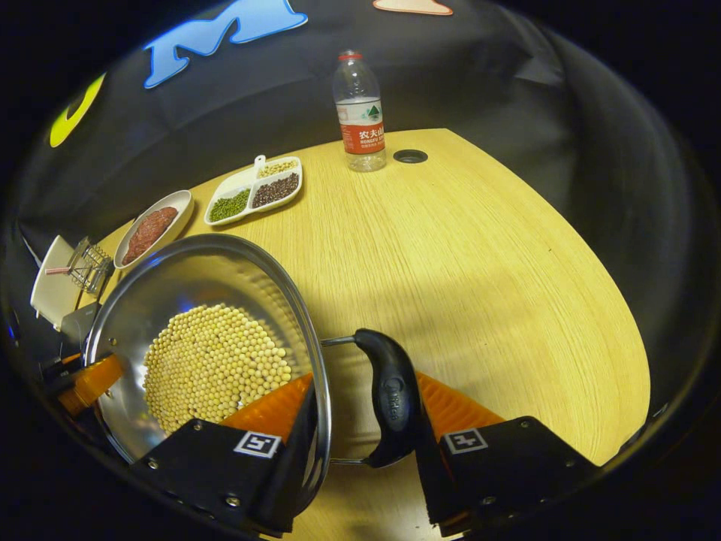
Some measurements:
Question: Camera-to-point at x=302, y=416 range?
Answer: roughly 8.6cm

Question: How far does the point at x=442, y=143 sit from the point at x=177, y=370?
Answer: roughly 54.0cm

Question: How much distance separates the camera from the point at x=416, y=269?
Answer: roughly 20.6cm

